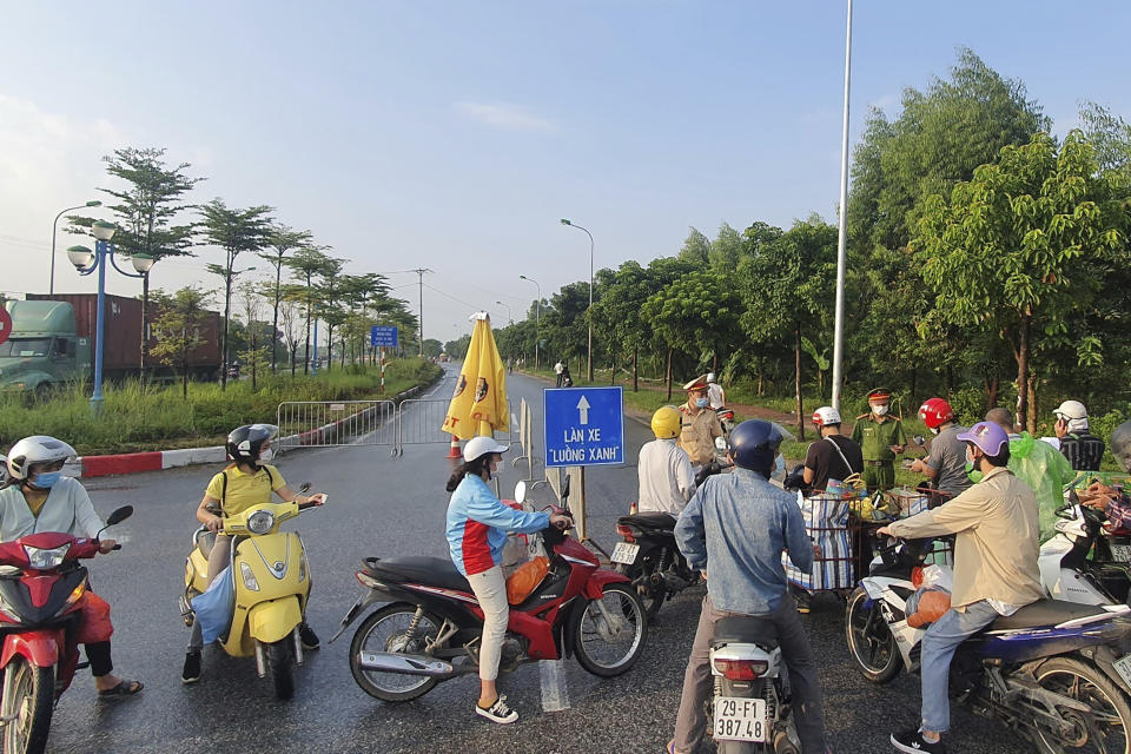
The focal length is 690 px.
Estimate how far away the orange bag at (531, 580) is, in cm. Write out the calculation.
Endpoints: (548, 558), (507, 598)
Physical size ≈ 32.6 cm
Apparent size = √((548 − 507)² + (598 − 558)²) = 57 px
Depth = focal length × physical size ÷ apparent size = 690 × 32.6 ÷ 57 = 394.6 cm
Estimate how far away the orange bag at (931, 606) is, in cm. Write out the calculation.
Endpoints: (908, 624), (949, 593)
Physical size ≈ 26.2 cm
Apparent size = √((949 − 908)² + (624 − 593)²) = 51 px
Depth = focal length × physical size ÷ apparent size = 690 × 26.2 ÷ 51 = 354.5 cm
